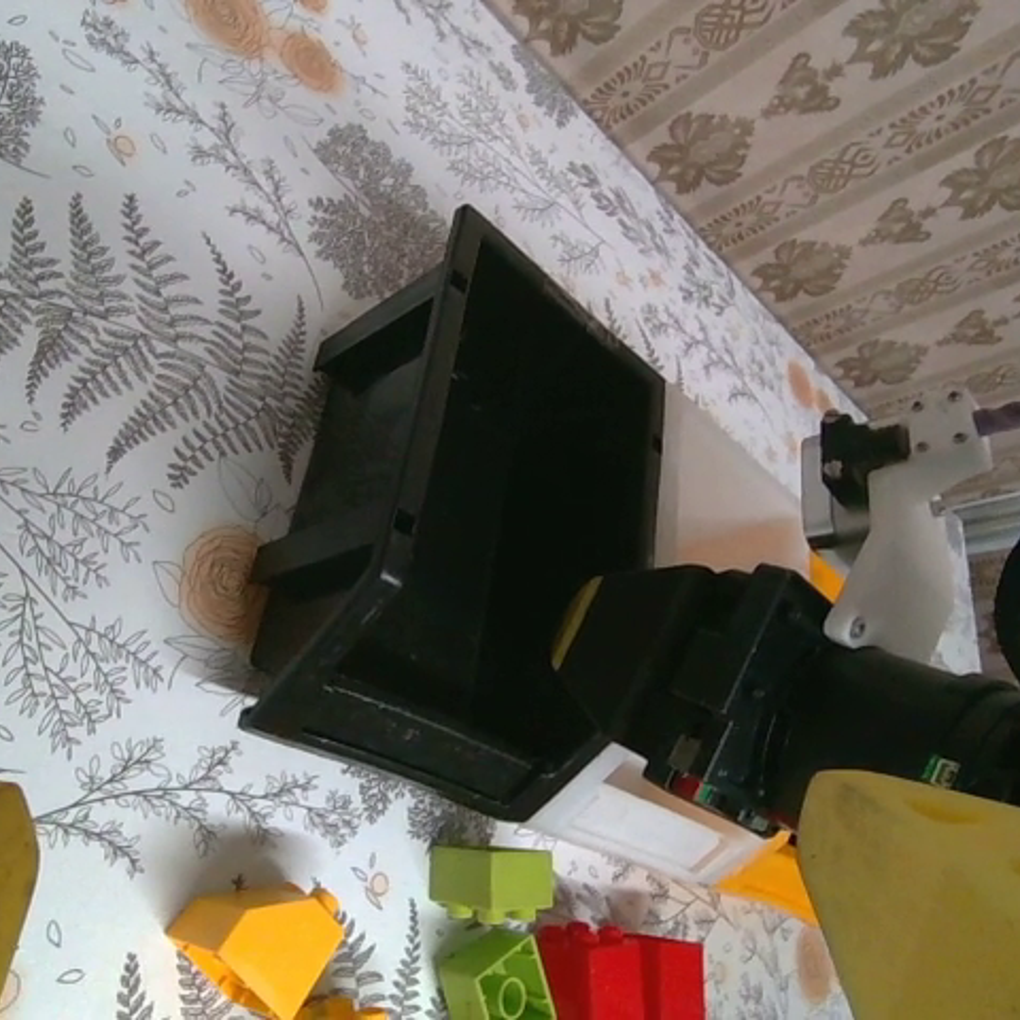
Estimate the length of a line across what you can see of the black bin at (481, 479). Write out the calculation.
Actual span ~ 17.9 cm
Edges: (395, 771), (543, 272)
Span in the image = sqrt((543 - 395)**2 + (771 - 272)**2) = 520 px
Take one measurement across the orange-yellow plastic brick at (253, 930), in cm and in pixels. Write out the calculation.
Actual span ~ 4.1 cm
Edges: (199, 898), (322, 972)
Span in the image = sqrt((322 - 199)**2 + (972 - 898)**2) = 144 px
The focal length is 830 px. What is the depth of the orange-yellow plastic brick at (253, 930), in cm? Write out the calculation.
Distance from the camera = focal length * actual span / span in the image = 830 * 4.1 / 144 = 23.6 cm
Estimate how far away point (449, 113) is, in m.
0.424
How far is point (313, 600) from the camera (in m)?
0.256
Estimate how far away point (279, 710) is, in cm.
23.4
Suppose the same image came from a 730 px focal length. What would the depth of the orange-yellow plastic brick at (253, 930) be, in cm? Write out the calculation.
Distance from the camera = focal length * actual span / span in the image = 730 * 4.1 / 144 = 20.8 cm
